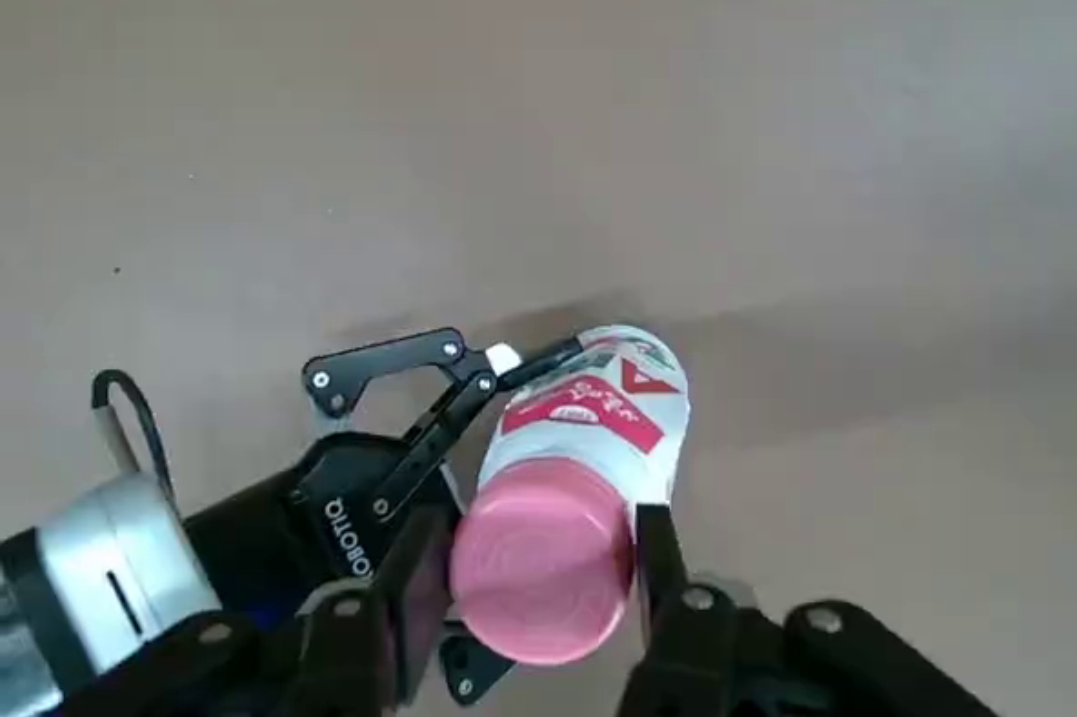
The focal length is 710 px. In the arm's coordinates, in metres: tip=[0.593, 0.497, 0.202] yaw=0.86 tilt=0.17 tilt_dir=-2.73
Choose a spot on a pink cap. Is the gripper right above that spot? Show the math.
Pink cap: pixel (543, 561)
Going straight down, the gripper lands at: (545, 532)
Offset right in the picture: about 0.003 m
Offset up in the picture: about 0.000 m
Picture right, in the arm's axes = (cos(yaw), sin(yaw)) = (cos(0.86), sin(0.86)) = (0.652, 0.758)
Picture up, in the arm's axes = (-sin(yaw), cos(yaw)) = (-0.758, 0.652)
Move = offset right * picture right + offset up * picture up = 0.003 * (0.652, 0.758) + 0.000 * (-0.758, 0.652) = (0.002, 0.002) m
Goal = tip + move = (0.593, 0.497) + (0.002, 0.002) = (0.595, 0.499) m
Distance to move = sqrt(0.002^2 + 0.002^2) = 0.003 m
Lined up (within 0.02 m)? 0.003 < 0.02, so yes
